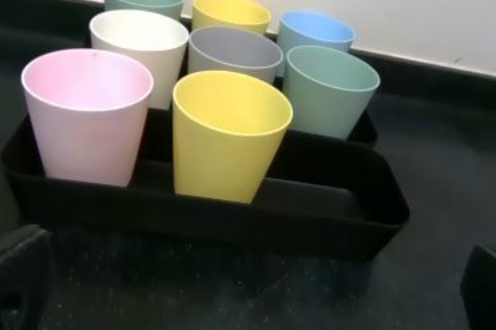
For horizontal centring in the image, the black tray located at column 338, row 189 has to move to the left.
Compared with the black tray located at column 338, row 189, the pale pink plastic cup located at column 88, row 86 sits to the left in the photo.
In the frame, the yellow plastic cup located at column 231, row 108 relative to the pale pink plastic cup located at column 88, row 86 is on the right.
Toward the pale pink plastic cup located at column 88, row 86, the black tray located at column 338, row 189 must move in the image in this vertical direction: up.
